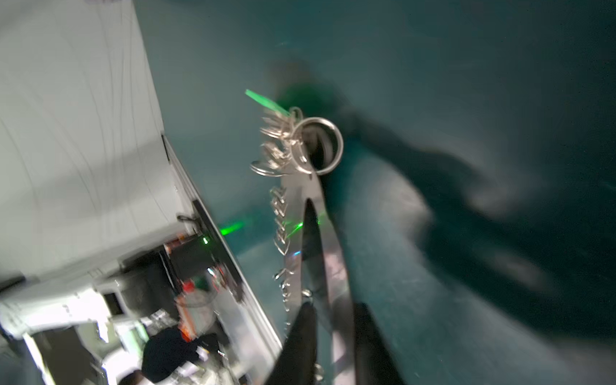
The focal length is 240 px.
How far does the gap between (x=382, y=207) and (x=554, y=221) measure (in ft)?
0.193

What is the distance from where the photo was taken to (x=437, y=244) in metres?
0.092

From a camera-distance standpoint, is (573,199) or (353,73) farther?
(353,73)

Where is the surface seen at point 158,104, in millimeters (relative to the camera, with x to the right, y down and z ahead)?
(-331, -187, 571)

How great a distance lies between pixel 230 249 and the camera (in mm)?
400

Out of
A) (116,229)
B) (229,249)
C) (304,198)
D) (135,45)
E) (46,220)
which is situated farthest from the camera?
(116,229)

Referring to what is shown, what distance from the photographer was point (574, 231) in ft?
0.189

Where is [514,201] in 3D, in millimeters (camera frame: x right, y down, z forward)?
(61, 3, 67)

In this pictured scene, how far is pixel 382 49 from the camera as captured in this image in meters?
0.084

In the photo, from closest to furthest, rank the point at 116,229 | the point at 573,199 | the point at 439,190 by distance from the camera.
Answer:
the point at 573,199 → the point at 439,190 → the point at 116,229

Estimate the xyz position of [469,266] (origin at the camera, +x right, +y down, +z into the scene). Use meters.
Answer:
(0.058, 0.025, 0.084)

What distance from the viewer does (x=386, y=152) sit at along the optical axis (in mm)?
99

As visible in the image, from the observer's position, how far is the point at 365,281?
0.136 meters

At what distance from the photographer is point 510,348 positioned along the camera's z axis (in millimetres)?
81

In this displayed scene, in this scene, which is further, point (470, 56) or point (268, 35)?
point (268, 35)

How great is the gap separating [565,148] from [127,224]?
86.2cm

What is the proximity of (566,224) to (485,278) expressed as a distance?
0.031 metres

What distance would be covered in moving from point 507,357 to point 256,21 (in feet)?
0.611

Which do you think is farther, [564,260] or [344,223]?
[344,223]

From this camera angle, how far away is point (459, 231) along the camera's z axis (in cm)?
8.3

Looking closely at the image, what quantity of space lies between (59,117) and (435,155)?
0.669 m

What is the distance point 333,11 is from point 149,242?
853 millimetres

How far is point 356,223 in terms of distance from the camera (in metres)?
0.128
